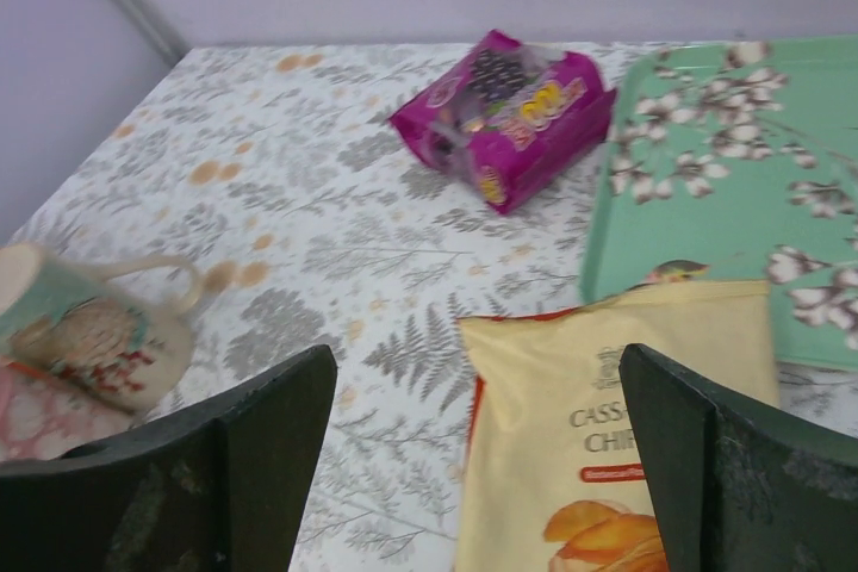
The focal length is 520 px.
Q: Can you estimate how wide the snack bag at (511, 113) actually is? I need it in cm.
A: around 15 centimeters
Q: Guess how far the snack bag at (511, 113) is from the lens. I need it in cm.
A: around 40 centimeters
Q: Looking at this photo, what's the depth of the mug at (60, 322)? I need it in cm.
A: around 36 centimeters
